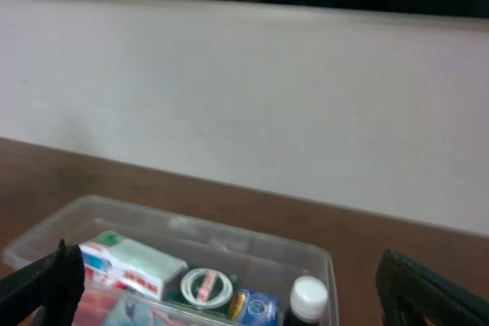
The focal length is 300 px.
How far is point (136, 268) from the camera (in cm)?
32.5
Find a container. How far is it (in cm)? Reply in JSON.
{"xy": [270, 259], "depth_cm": 35.5}
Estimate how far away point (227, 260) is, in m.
0.371
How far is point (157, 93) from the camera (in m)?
0.636
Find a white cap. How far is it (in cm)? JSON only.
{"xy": [308, 299], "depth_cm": 24.8}
